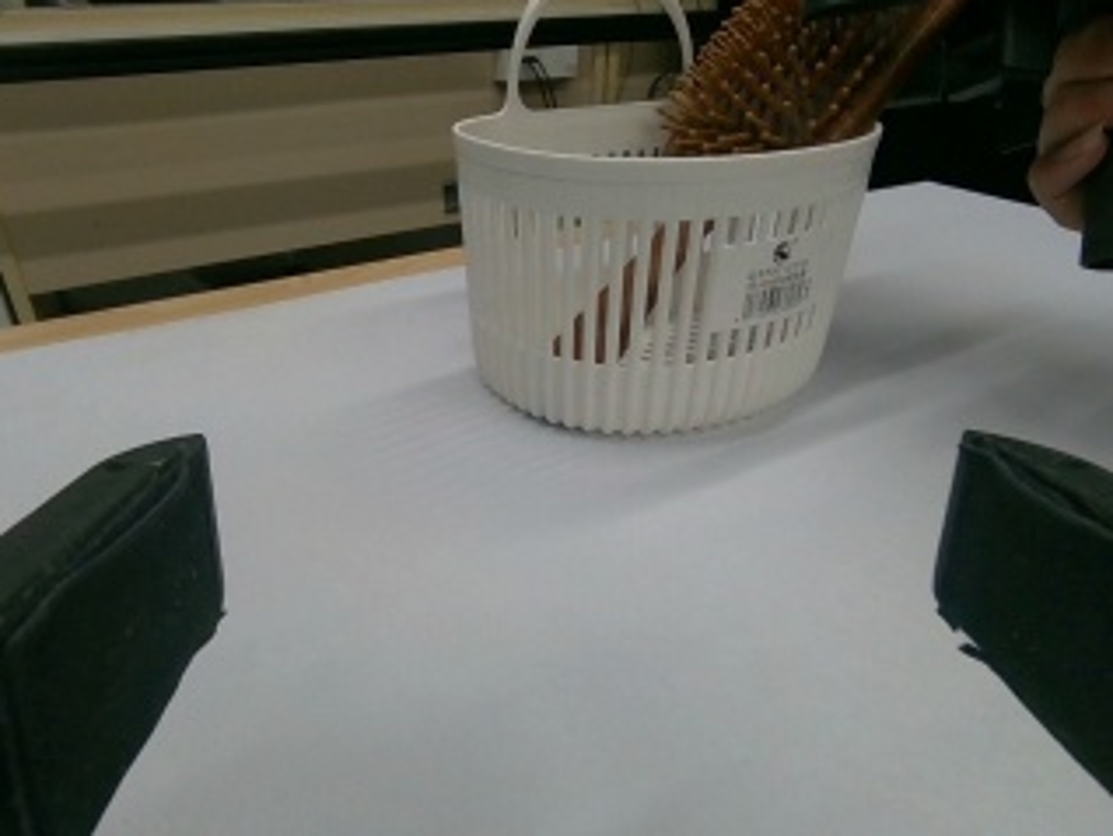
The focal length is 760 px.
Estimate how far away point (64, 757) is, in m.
0.061
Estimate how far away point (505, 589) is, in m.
0.215
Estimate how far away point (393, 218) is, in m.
1.524
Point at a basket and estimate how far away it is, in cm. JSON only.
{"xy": [656, 264], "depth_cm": 24.5}
